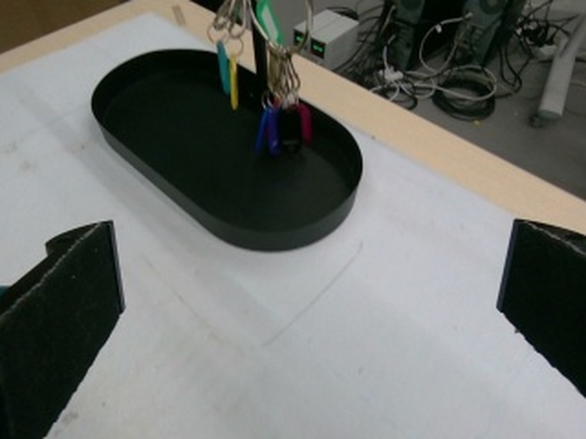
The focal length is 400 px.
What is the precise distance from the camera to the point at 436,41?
1.61m

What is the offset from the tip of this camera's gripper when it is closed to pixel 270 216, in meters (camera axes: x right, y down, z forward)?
(-0.021, -0.009, 0.222)

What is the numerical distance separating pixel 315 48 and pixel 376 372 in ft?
4.81

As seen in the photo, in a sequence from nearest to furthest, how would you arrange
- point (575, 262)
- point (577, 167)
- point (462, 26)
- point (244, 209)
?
point (575, 262), point (244, 209), point (577, 167), point (462, 26)

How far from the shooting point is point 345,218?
1.099 feet

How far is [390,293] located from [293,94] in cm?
18.3

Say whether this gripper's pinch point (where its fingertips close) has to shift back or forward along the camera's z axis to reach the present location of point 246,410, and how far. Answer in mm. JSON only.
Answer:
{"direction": "forward", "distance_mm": 134}

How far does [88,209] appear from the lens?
338 millimetres

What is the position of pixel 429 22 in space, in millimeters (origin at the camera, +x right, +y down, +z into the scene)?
(511, -742, 1527)

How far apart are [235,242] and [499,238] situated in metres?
0.21

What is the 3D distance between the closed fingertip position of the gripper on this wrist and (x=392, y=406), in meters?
0.19

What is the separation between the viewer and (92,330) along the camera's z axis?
0.08 meters

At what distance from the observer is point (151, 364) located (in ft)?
0.86

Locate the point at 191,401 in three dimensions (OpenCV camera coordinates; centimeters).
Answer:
(-6.5, 11.6, 24.9)

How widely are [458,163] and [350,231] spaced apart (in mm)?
153

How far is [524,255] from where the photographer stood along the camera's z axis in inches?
3.50

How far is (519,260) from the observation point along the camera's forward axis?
0.09 meters

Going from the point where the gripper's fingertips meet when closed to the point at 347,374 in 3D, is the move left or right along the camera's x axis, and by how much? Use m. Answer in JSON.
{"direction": "right", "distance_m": 0.034}

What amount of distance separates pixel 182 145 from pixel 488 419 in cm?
33.0

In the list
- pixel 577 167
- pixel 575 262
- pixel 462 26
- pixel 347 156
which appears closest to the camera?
pixel 575 262

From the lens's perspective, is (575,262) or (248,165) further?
(248,165)

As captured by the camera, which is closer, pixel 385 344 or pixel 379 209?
pixel 385 344

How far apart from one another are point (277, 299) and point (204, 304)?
0.05m

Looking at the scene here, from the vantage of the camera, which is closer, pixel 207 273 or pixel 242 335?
pixel 242 335

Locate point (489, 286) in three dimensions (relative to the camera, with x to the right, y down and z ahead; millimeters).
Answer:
(146, 50, 306)

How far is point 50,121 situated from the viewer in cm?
41.0

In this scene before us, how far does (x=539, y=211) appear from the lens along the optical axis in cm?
36.0
